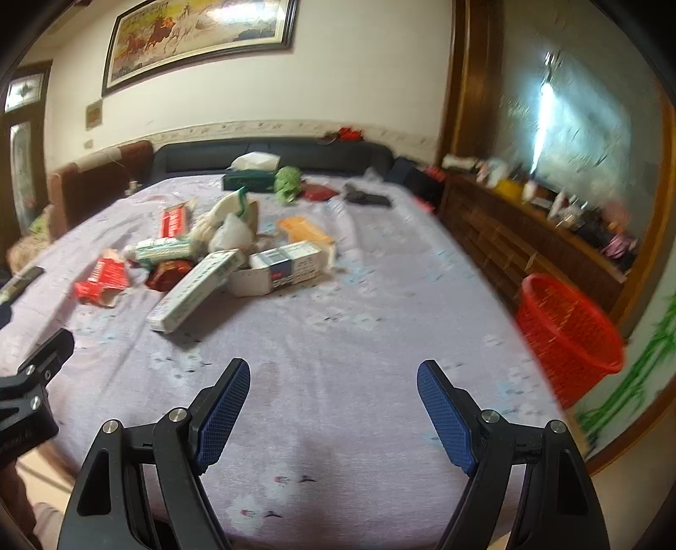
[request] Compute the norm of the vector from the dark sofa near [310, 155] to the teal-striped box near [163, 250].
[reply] 148.7 centimetres
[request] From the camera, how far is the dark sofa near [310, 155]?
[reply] 149.1 centimetres
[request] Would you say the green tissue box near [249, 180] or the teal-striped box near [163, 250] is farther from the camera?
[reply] The green tissue box
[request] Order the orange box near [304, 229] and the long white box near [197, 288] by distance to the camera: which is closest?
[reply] The long white box
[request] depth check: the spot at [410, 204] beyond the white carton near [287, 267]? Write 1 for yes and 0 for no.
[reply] 1
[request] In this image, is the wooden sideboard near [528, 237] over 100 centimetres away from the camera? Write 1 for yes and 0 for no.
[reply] 0
